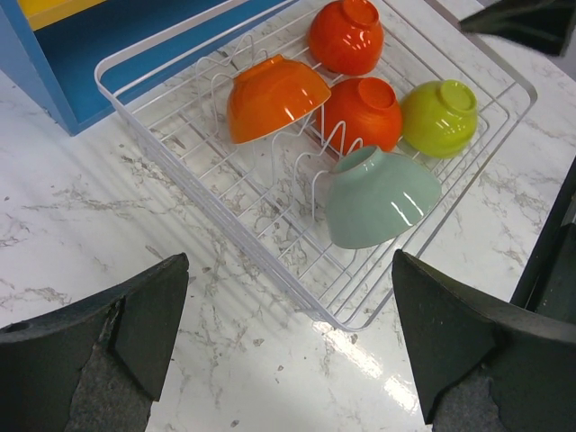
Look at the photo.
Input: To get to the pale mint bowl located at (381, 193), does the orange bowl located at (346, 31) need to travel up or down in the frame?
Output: Down
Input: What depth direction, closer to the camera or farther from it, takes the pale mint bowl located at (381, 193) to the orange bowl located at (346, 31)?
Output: Farther
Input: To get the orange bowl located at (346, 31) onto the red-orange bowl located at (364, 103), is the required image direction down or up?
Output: Down
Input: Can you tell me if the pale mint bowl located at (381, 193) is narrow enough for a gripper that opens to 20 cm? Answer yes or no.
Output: Yes
